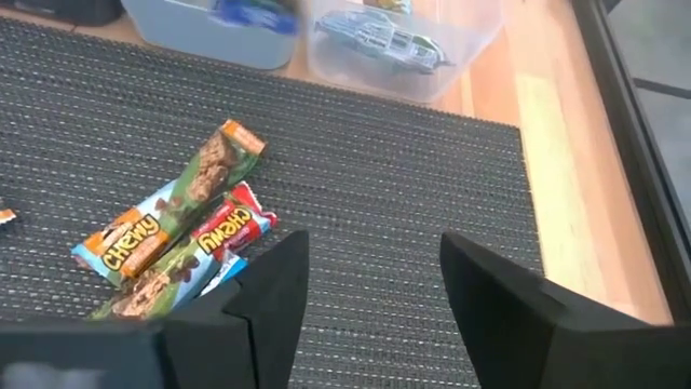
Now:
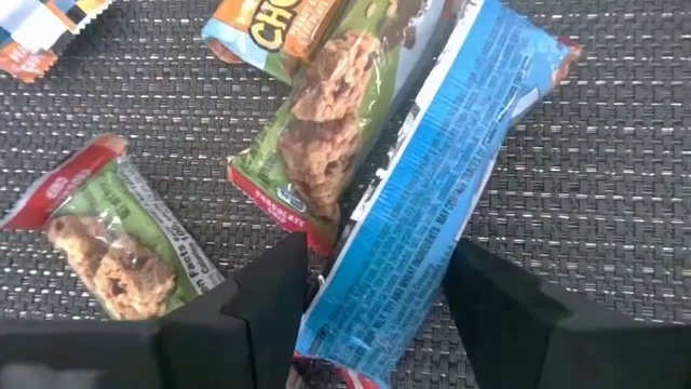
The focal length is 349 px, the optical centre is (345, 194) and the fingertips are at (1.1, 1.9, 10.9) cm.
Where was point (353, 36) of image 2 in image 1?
[158, 272]
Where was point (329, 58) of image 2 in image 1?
[142, 281]
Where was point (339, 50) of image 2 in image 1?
[149, 278]
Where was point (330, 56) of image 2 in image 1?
[143, 280]
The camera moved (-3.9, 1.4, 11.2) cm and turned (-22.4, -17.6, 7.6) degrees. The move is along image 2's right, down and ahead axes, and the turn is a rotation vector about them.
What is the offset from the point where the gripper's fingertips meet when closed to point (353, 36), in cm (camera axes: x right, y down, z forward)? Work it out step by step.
Same point in image 1: (158, 272)
Lens distortion: small
With the camera's turn undone = (158, 272) rotated by (22.4, 17.6, -7.6) degrees = (284, 147)
Parallax in y = 147 − 36 = 111 px
Pixels from centre = 147 − 194 = -47 px
Depth = (focal length × move down − pixels from centre × move ahead) / parallax = (349 × 1.4 − (-47) × 11.2) / 111 = (488.6 − (-526.4)) / 111 = 1015 / 111 = 9.1 cm
Right of the camera = (x − centre x) × depth / focal length = (353 − 345) × 9.1 / 349 = 0.2 cm
Down from the camera = (y − centre y) × depth / focal length = (36 − 194) × 9.1 / 349 = -4.1 cm
Offset = (right, down, depth) − fingertips = (0.2, -4.1, 9.1) − (1.1, 1.9, 10.9) = (-0.9, -6.0, -1.8) cm
Is that point where the fingertips would close? no
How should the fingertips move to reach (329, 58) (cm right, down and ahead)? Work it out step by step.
Same point in image 1: (142, 281)
Lens distortion: small
With the camera's turn undone = (142, 281) rotated by (22.4, 17.6, -7.6) degrees = (274, 156)
Parallax in y = 156 − 58 = 98 px
Pixels from centre = 156 − 194 = -38 px
Depth = (focal length × move down − pixels from centre × move ahead) / parallax = (349 × 1.4 − (-38) × 11.2) / 98 = (488.6 − (-425.6)) / 98 = 914.2 / 98 = 9.3 cm
Right of the camera = (x − centre x) × depth / focal length = (329 − 345) × 9.3 / 349 = -0.4 cm
Down from the camera = (y − centre y) × depth / focal length = (58 − 194) × 9.3 / 349 = -3.6 cm
Offset = (right, down, depth) − fingertips = (-0.4, -3.6, 9.3) − (1.1, 1.9, 10.9) = (-1.5, -5.5, -1.6) cm
Is that point where the fingertips would close? no
